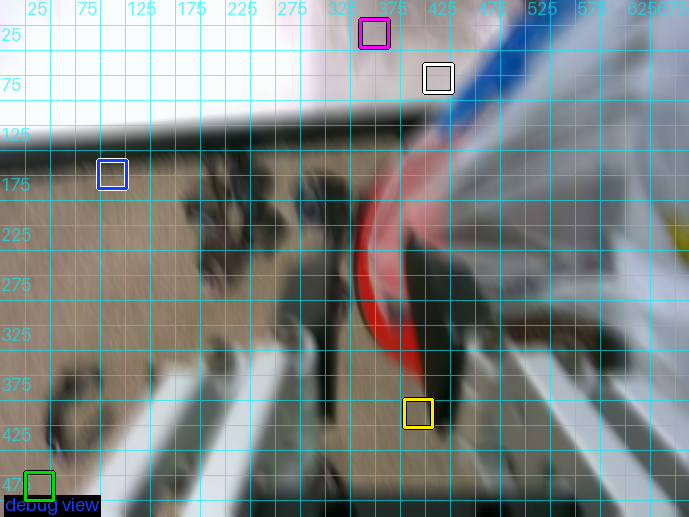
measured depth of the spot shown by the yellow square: 49.6 centimeters
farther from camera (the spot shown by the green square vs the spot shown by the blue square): the spot shown by the blue square
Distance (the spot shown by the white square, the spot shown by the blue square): 48.8 centimeters
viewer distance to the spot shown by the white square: 52.8 centimeters
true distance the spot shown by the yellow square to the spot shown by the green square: 45.7 centimeters
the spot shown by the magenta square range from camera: 39.0 centimeters
